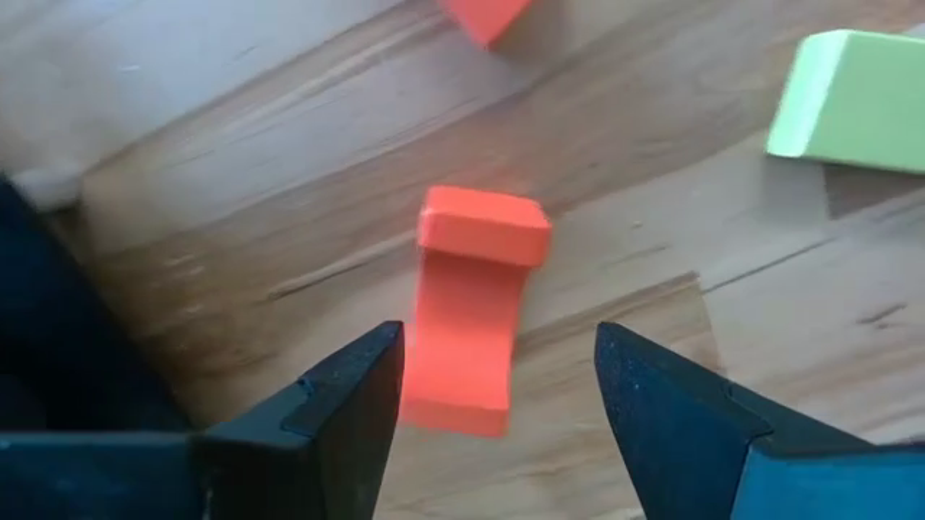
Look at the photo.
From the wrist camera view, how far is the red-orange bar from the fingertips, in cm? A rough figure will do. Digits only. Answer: 2
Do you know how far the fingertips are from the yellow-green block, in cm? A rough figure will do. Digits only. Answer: 10
